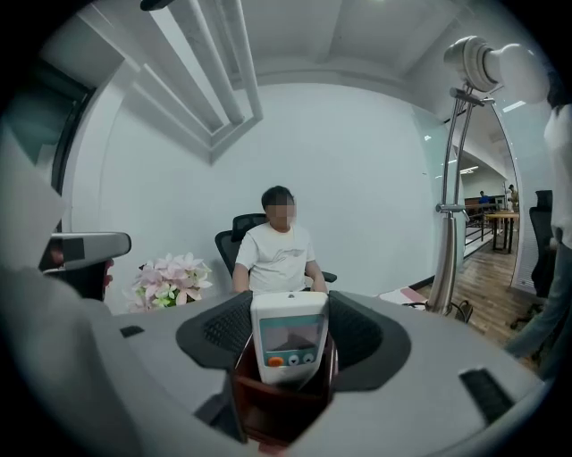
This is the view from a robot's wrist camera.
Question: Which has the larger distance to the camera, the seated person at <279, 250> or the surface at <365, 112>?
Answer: surface at <365, 112>

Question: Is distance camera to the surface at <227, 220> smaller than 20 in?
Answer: No.

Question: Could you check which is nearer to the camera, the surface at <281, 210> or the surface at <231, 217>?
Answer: surface at <281, 210>

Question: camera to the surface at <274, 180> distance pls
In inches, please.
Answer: 42.8

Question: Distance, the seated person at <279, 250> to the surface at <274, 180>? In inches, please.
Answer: 23.9

